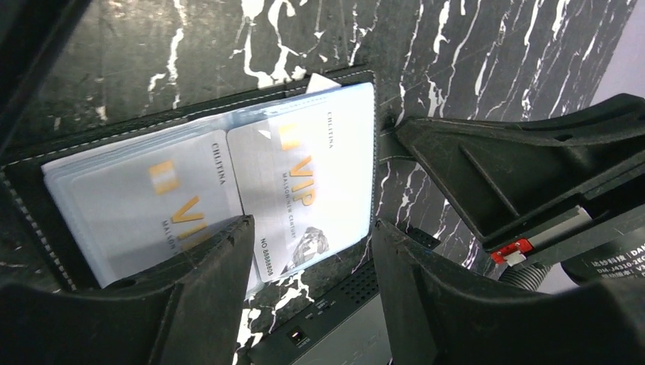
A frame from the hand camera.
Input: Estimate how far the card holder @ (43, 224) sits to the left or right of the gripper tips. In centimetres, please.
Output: Left 8.6 centimetres.
